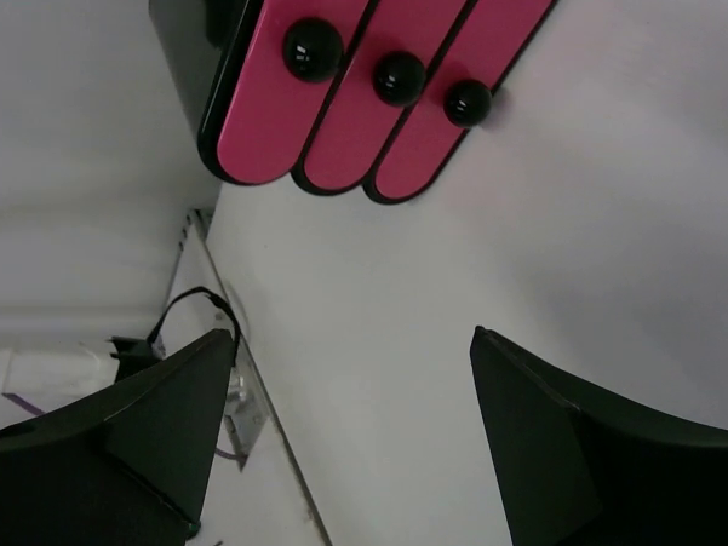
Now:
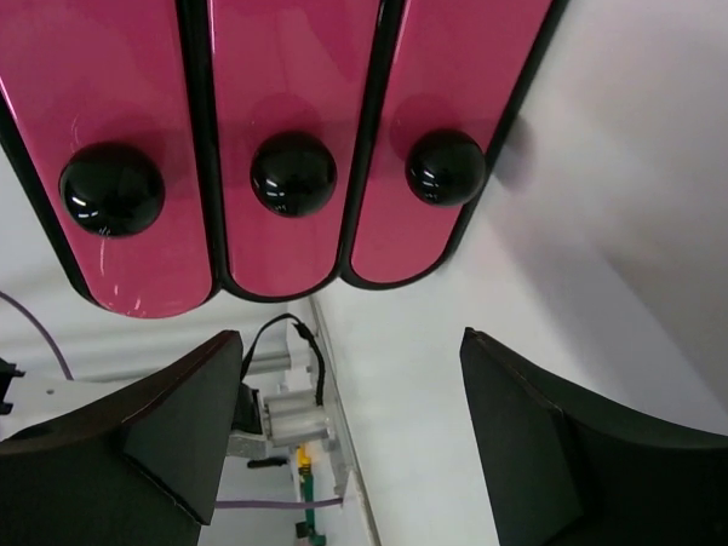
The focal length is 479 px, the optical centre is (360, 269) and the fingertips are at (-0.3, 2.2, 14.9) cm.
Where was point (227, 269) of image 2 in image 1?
[304, 153]
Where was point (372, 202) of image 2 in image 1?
[411, 123]
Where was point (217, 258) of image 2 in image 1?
[304, 140]
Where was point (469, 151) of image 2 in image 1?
[484, 95]
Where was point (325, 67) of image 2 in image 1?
[435, 15]
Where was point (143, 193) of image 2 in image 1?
[335, 56]
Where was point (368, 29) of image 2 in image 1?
out of view
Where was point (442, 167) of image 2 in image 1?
[471, 100]
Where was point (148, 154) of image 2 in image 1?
[339, 33]
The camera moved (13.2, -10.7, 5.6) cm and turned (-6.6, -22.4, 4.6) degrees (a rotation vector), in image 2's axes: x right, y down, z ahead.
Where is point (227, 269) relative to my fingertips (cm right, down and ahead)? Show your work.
In image 1: (304, 153)
Lens distortion: small
Corrected for the turn = (304, 153) rotated by (6.6, 22.4, -4.6) degrees = (484, 85)
Shift in x = 484 - 227 = 257 px
Pixels from centre = 484 - 360 = 124 px
Depth = (focal length * move right - pixels from centre * move ahead) / shift = (479 * 13.2 - 124 * 5.6) / 257 = (6322.8 - 694.4) / 257 = 5628.4 / 257 = 21.9 cm
Right of the camera = (x - centre x) * depth / focal length = (227 - 360) * 21.9 / 479 = -6.1 cm
Down from the camera = (y - centre y) * depth / focal length = (269 - 269) * 21.9 / 479 = 0.0 cm
Offset = (right, down, depth) - fingertips = (-6.1, 0.0, 21.9) - (-0.3, 2.2, 14.9) = (-5.8, -2.2, 7.0) cm
Between the fingers? no
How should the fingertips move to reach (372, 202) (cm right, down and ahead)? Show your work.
In image 1: (411, 123)
Lens distortion: small
Corrected for the turn = (411, 123) rotated by (6.6, 22.4, -4.6) degrees = (610, 23)
Shift in x = 610 - 372 = 238 px
Pixels from centre = 610 - 360 = 250 px
Depth = (focal length * move right - pixels from centre * move ahead) / shift = (479 * 13.2 - 250 * 5.6) / 238 = (6322.8 - 1400) / 238 = 4922.8 / 238 = 20.7 cm
Right of the camera = (x - centre x) * depth / focal length = (372 - 360) * 20.7 / 479 = 0.5 cm
Down from the camera = (y - centre y) * depth / focal length = (202 - 269) * 20.7 / 479 = -2.9 cm
Offset = (right, down, depth) - fingertips = (0.5, -2.9, 20.7) - (-0.3, 2.2, 14.9) = (0.8, -5.1, 5.8) cm
Between the fingers? no
